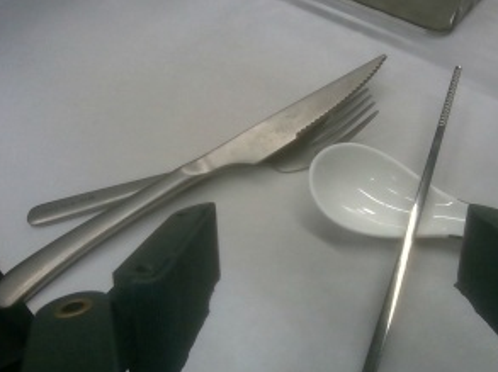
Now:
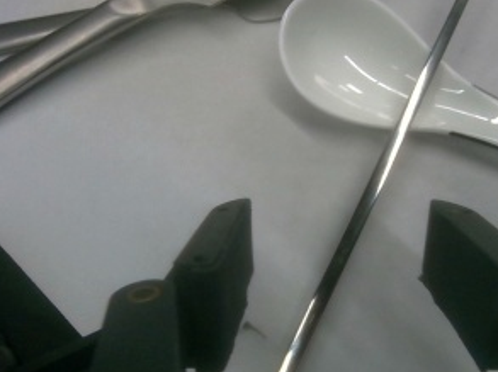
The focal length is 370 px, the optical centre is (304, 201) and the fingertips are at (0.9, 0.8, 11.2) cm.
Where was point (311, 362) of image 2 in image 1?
out of view
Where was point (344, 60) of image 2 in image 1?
[358, 191]
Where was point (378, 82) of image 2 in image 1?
[385, 204]
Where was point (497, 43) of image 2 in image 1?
[469, 170]
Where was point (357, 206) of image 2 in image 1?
[383, 303]
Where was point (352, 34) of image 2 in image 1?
[361, 173]
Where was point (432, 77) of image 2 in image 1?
[426, 196]
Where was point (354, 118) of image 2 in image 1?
[371, 231]
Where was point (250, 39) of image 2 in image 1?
[283, 184]
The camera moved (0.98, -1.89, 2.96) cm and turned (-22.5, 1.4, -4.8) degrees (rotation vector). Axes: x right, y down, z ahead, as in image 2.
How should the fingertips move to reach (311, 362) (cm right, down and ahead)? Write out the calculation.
In image 1: out of view, so can't triangulate
Estimated depth ≈ 12.9 cm
Right of the camera = (x - centre x) * depth / focal length = (311 - 304) * 12.9 / 370 = 0.2 cm
Down from the camera = (y - centre y) * depth / focal length = (362 - 201) * 12.9 / 370 = 5.6 cm
From the fingertips = (right, down, depth) - fingertips = (0.2, 5.6, 12.9) - (0.9, 0.8, 11.2) = (-0.7, 4.8, 1.7) cm
Between the fingers? no
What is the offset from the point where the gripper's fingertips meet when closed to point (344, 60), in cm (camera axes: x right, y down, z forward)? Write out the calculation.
In image 1: (358, 191)
Lens distortion: small
Without the rotation = (358, 191) rotated by (22.5, -1.4, 4.8) degrees = (360, 41)
Disparity in y = 41 - 60 = -19 px
Pixels from centre = 41 - 201 = -160 px
Depth = (focal length * move down - pixels from centre * move ahead) / disparity = (370 * (-1.89) - (-160) * 2.96) / (-19) = (-699.3 - (-473.6)) / (-19) = -225.7 / (-19) = 11.9 cm
Right of the camera = (x - centre x) * depth / focal length = (344 - 304) * 11.9 / 370 = 1.3 cm
Down from the camera = (y - centre y) * depth / focal length = (60 - 201) * 11.9 / 370 = -4.5 cm
From the fingertips = (right, down, depth) - fingertips = (1.3, -4.5, 11.9) - (0.9, 0.8, 11.2) = (0.4, -5.3, 0.7) cm
Between the fingers? no
